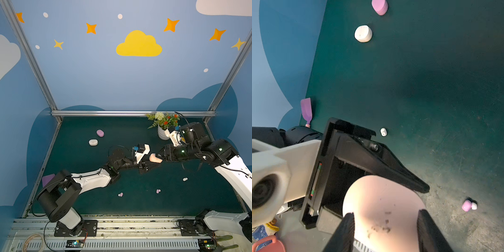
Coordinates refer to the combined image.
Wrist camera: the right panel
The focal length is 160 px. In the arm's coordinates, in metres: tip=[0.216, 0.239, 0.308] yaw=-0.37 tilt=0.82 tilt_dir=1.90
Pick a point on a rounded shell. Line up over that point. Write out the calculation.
Rounded shell: pixel (382, 210)
Going straight down, the gripper lands at: (380, 218)
Gap right in the image: about 0.003 m
Gap up in the image: about 0.006 m
Image right, in the arm's axes = (cos(yaw), sin(yaw)) = (cos(-0.37), sin(-0.37)) = (0.932, -0.362)
Image up, in the arm's axes = (-sin(yaw), cos(yaw)) = (0.362, 0.932)
Move = gap right * image right + gap up * image up = 0.003 * (0.932, -0.362) + 0.006 * (0.362, 0.932) = (0.005, 0.005) m
New position = tip + move = (0.216, 0.239) + (0.005, 0.005) = (0.221, 0.244) m
Distance to move = sqrt(0.005^2 + 0.005^2) = 0.007 m
Already lined up (within 0.02 m)? 0.007 < 0.02, so yes
